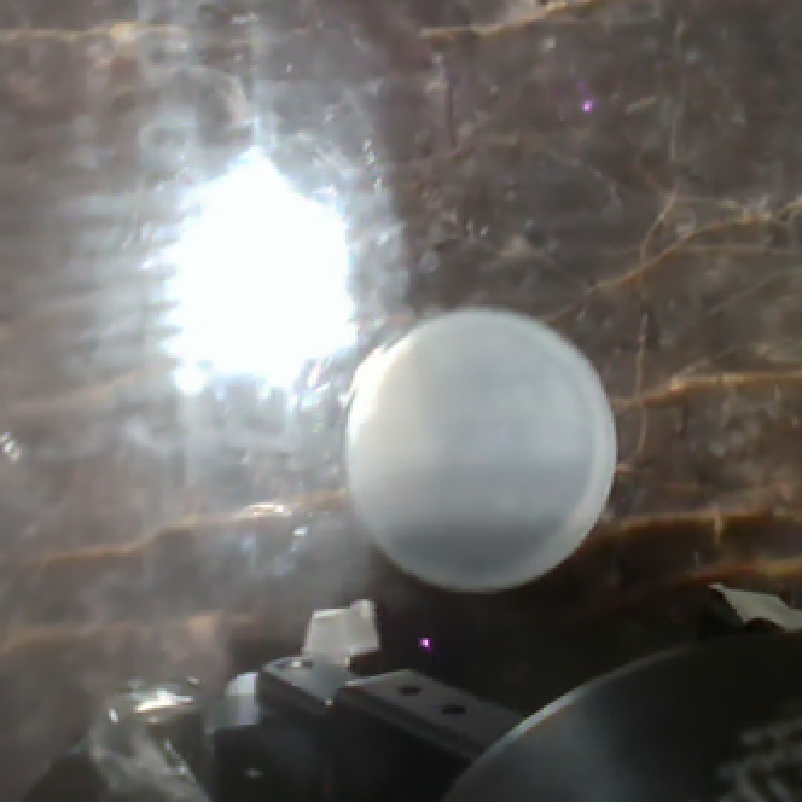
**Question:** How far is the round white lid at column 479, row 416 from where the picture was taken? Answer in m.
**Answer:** 0.257

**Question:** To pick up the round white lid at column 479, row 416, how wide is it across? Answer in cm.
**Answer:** 6.3

